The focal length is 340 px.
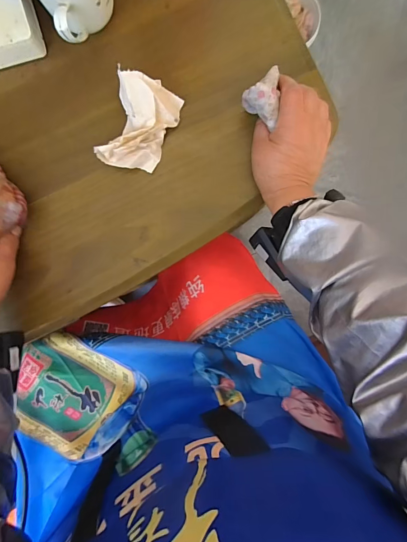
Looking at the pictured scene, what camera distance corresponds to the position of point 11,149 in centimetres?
41.8

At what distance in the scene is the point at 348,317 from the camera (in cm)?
27.3

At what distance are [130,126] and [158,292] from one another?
275 mm

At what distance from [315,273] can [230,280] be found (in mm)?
193

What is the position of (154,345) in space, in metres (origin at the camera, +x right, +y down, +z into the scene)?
(-0.066, 0.102, 0.478)

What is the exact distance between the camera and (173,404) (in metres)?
0.435

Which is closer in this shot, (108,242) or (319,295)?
(319,295)

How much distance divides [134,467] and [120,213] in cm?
28.0

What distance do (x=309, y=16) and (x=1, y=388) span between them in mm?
1013

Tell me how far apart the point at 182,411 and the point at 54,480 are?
205 mm

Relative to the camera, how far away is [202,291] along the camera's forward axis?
481 millimetres

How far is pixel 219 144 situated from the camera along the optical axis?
40.4 centimetres

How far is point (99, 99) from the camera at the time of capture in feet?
1.338

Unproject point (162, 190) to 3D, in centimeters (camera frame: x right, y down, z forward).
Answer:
(-5.0, -10.2, 41.5)

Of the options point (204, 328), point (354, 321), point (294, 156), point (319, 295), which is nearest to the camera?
point (354, 321)

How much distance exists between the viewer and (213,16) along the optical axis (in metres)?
0.395

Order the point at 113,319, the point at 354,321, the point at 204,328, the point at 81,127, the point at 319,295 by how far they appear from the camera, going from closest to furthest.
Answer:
1. the point at 354,321
2. the point at 319,295
3. the point at 81,127
4. the point at 204,328
5. the point at 113,319

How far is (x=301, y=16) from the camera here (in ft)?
2.693

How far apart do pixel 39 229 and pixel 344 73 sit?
3.165ft

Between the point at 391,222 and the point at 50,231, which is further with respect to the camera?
the point at 391,222

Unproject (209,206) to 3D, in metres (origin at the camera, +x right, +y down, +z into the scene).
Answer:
(0.009, -0.081, 0.415)

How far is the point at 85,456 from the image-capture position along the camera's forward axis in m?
0.444

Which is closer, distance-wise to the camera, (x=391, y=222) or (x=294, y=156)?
(x=294, y=156)
